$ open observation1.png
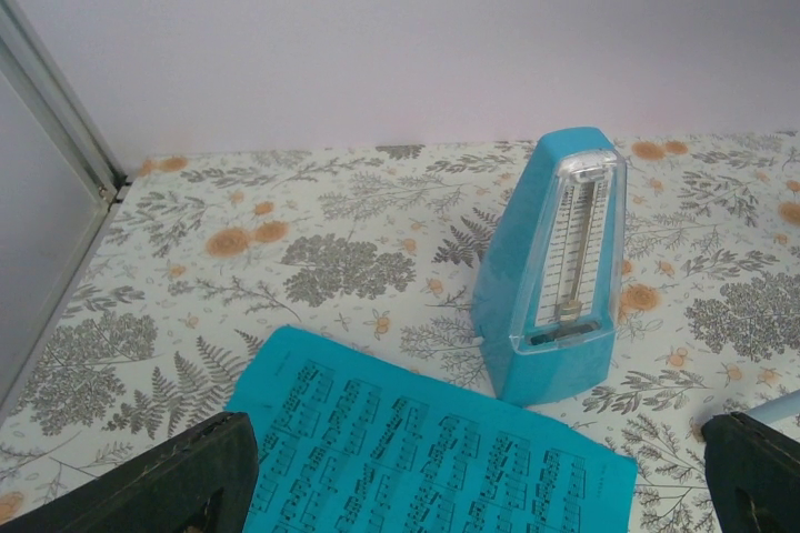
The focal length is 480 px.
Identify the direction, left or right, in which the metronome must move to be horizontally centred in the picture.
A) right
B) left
B) left
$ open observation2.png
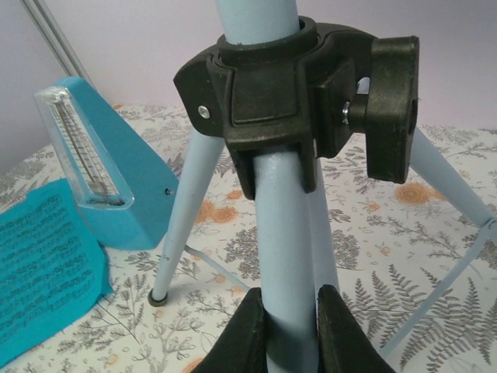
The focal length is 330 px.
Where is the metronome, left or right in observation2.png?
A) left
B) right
A) left
